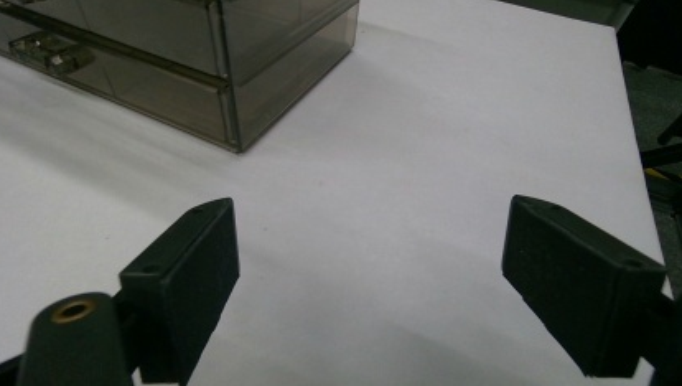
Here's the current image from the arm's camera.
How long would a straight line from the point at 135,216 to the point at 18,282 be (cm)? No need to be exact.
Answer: ~4 centimeters
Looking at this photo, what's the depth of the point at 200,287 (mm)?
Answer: 71 millimeters.
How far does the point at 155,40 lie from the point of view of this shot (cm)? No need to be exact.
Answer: The point at 155,40 sits about 15 centimeters away.
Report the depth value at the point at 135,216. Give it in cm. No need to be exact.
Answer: The point at 135,216 sits about 14 centimeters away.
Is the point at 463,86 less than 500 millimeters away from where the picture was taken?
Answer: yep
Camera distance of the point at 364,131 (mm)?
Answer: Maybe 194 millimeters.
